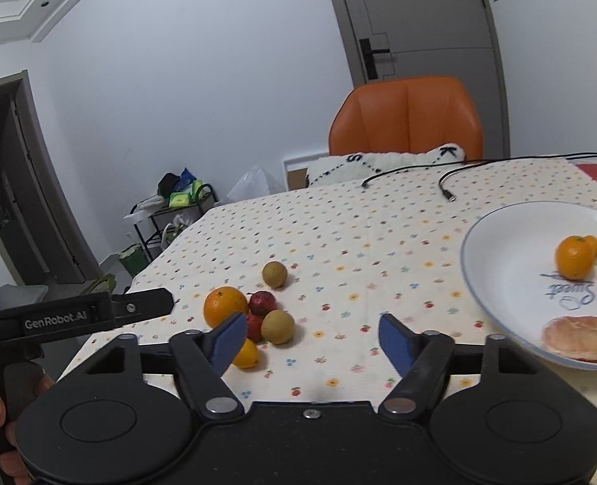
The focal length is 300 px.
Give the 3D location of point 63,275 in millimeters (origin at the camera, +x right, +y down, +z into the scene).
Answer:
(-2441, 328, 2444)

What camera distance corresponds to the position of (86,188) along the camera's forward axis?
84.28 inches

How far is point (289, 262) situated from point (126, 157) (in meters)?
2.136

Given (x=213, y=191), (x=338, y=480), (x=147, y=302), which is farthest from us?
(x=213, y=191)

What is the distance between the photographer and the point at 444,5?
1.116m

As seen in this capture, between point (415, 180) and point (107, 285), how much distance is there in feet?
8.181

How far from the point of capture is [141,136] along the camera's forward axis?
1832mm

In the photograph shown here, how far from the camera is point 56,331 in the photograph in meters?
0.113

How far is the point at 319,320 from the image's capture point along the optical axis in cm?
24.7

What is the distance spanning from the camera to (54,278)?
255.3 centimetres

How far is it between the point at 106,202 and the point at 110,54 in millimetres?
1206

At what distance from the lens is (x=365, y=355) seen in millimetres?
203

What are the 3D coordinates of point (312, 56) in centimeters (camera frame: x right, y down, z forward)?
(6.8, -101.1, 143.2)

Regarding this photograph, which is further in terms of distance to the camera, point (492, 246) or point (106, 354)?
point (492, 246)

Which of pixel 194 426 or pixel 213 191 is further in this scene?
pixel 213 191

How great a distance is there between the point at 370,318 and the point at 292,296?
0.082 metres

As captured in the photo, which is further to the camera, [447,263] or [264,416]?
[447,263]

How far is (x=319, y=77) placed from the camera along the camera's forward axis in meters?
1.491

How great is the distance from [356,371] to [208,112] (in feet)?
6.020

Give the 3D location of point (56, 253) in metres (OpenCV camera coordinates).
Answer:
(-2.392, 0.102, 2.296)

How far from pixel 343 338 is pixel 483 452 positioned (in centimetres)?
19.0

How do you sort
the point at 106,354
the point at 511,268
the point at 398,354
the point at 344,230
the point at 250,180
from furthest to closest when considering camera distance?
the point at 250,180, the point at 344,230, the point at 511,268, the point at 398,354, the point at 106,354

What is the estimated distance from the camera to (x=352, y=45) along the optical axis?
135.4 cm
